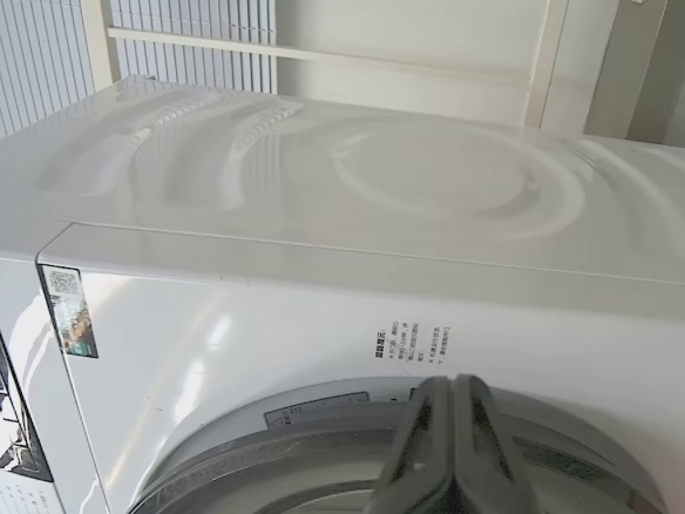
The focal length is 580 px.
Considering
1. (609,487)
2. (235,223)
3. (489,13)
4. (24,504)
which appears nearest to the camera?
(609,487)

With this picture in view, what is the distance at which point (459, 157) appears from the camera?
511mm

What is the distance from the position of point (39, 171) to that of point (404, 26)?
2.765 ft

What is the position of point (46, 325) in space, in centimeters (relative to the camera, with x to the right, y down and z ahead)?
(-19.1, 4.6, 40.2)

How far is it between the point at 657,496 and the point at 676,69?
3.018ft

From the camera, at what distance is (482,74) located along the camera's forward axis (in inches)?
45.40

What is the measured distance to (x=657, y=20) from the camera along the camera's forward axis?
1020 mm

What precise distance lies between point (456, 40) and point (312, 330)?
0.925 metres

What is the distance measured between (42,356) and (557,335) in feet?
1.132

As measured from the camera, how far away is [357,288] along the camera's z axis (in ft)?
1.189

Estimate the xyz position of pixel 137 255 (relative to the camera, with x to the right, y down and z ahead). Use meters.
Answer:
(-0.126, 0.000, 0.382)

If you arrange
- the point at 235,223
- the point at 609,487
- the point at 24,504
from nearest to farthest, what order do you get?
the point at 609,487, the point at 235,223, the point at 24,504

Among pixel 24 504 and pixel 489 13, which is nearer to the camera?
pixel 24 504

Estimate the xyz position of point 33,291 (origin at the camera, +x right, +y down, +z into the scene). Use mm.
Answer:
(-192, 23, 390)

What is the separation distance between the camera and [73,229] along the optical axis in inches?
15.81

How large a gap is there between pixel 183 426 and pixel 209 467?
0.055 meters

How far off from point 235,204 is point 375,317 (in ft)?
0.459

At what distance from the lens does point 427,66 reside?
1153 mm

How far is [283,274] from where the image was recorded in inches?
14.60

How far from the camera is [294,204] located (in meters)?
0.436

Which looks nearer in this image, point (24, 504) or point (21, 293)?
point (21, 293)

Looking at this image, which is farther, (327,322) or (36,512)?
(36,512)

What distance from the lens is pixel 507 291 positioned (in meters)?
0.357
